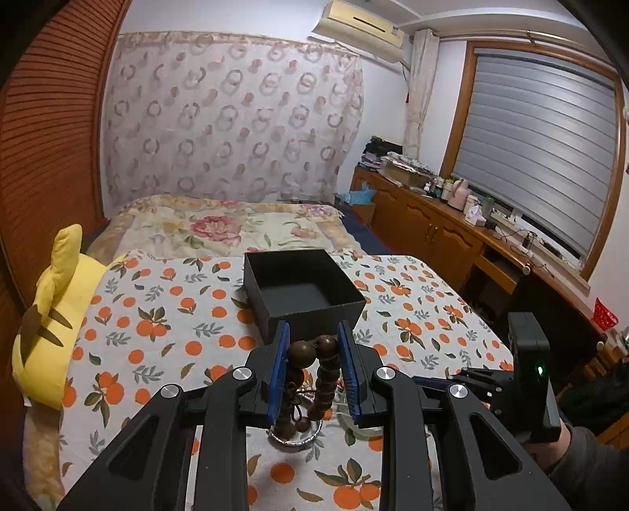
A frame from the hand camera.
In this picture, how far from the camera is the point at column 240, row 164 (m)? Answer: The camera is 1.909 meters from the point at column 240, row 164.
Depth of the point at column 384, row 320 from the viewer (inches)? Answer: I'd estimate 14.3 inches.
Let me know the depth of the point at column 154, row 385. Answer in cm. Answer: Estimated at 19.0 centimeters.
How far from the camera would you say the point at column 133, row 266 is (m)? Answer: The point at column 133, row 266 sits about 0.329 meters away.
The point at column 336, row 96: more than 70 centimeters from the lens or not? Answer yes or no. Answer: yes
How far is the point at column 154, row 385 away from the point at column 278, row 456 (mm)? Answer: Estimated: 145 millimeters.
